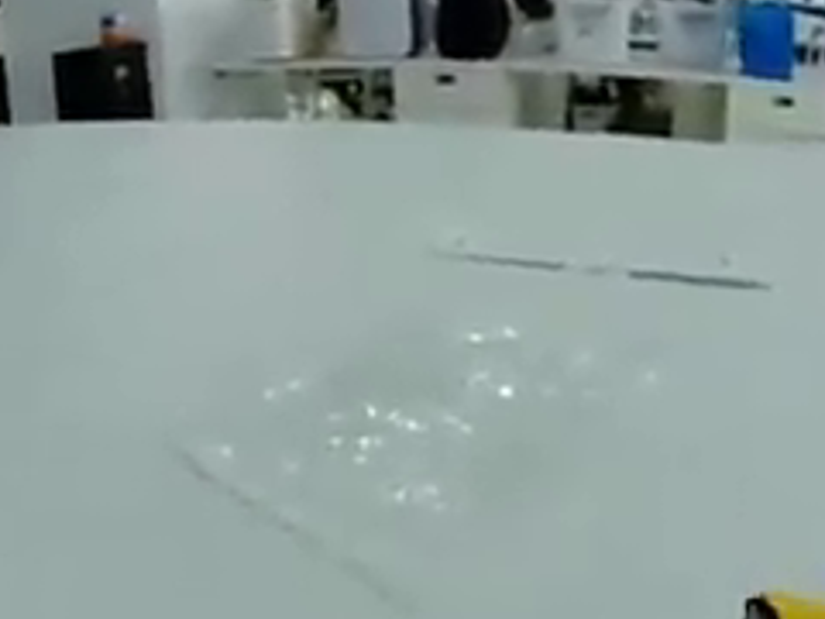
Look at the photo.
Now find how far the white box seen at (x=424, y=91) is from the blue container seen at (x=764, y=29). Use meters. Measured point to point, the blue container seen at (x=764, y=29) and the white box seen at (x=424, y=91) are 1.220m apart.
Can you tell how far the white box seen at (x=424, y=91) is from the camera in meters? Measured from the camera, the white box seen at (x=424, y=91) is 2.451m away.
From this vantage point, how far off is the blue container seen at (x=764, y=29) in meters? The depth at the blue container seen at (x=764, y=29) is 2.015m.
